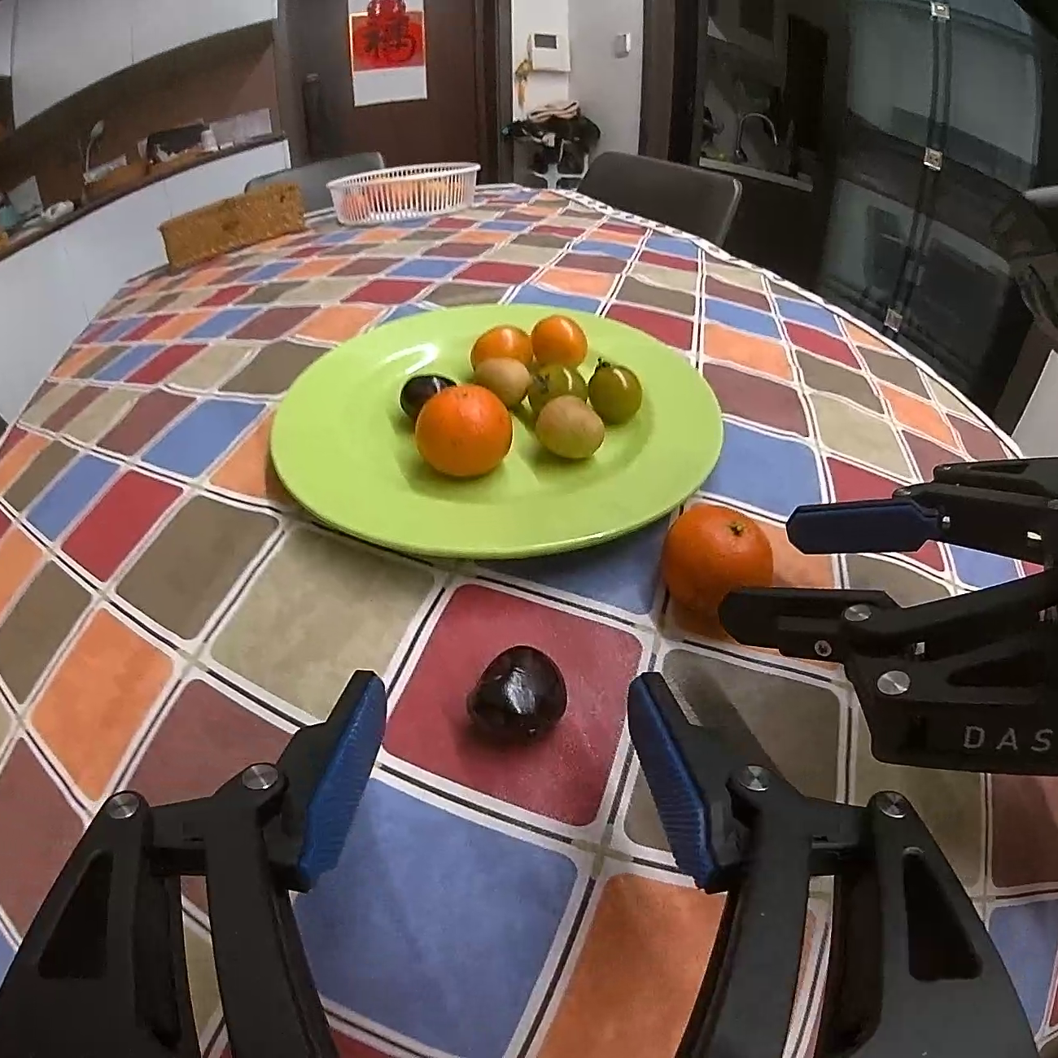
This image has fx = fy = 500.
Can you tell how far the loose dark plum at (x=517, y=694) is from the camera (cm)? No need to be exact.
~13 centimeters
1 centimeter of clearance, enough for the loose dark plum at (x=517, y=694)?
no
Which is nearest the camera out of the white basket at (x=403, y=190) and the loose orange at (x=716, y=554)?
the loose orange
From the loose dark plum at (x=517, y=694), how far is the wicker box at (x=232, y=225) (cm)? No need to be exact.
~88 centimeters
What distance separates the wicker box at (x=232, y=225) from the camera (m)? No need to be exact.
~0.60 meters
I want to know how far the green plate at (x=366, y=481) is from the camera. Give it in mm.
~199 millimeters
